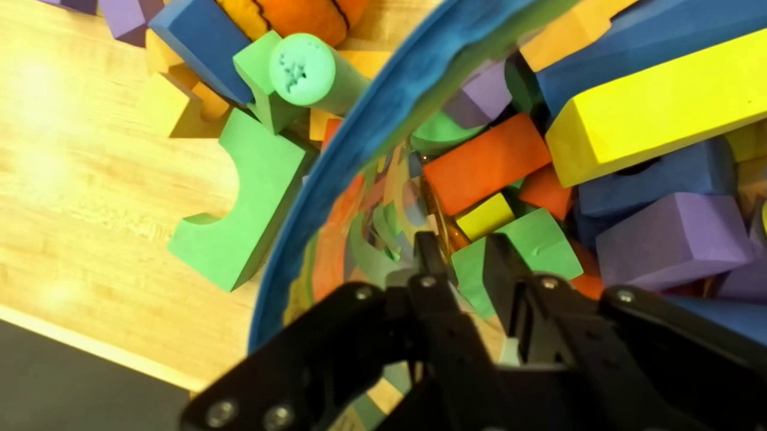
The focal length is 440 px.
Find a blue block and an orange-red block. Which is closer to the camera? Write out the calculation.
Blue block: pixel (693, 169), depth ~ 24.3 cm
Orange-red block: pixel (504, 154), depth ~ 28.0 cm
Depths: 24.3 < 28.0
Answer: blue block
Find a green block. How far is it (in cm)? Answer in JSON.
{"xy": [219, 244], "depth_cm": 39.7}
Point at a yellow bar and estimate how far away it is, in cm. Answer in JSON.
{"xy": [693, 97], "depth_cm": 20.2}
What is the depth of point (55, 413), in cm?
183.9
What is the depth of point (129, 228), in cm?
46.0
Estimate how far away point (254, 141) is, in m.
0.374
